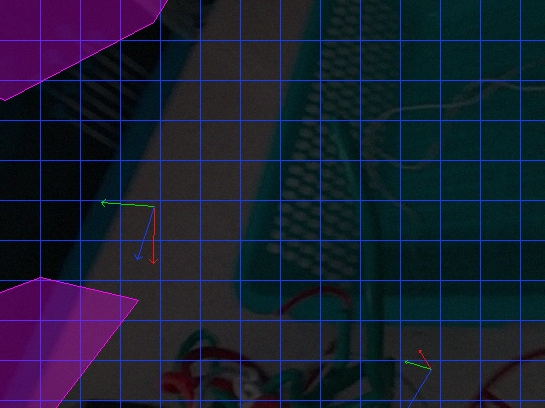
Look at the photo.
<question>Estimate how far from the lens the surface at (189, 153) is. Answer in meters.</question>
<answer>~0.804 meters</answer>
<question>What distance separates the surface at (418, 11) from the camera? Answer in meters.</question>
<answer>~0.627 meters</answer>
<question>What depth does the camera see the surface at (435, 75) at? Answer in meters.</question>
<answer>~0.596 meters</answer>
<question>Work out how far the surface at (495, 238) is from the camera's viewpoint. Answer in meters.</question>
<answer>~0.487 meters</answer>
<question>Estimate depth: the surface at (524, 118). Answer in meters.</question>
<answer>~0.518 meters</answer>
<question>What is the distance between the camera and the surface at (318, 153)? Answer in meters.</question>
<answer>~0.541 meters</answer>
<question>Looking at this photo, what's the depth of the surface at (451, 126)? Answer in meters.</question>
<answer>~0.558 meters</answer>
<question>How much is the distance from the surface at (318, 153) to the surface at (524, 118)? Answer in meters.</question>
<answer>~0.148 meters</answer>
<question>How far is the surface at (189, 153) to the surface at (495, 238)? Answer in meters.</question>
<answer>~0.408 meters</answer>
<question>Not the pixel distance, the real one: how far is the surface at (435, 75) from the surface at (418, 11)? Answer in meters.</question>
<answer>~0.069 meters</answer>
